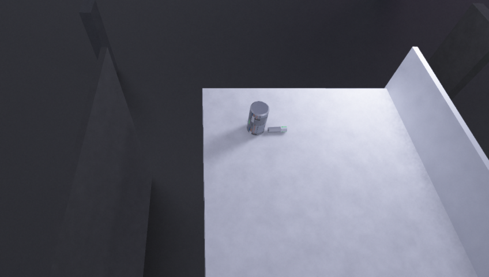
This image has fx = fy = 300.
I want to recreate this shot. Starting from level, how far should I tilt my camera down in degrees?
55

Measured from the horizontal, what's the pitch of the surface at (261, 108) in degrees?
0

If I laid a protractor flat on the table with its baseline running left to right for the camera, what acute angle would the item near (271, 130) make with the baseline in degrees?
8

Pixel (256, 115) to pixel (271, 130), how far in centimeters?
12.3

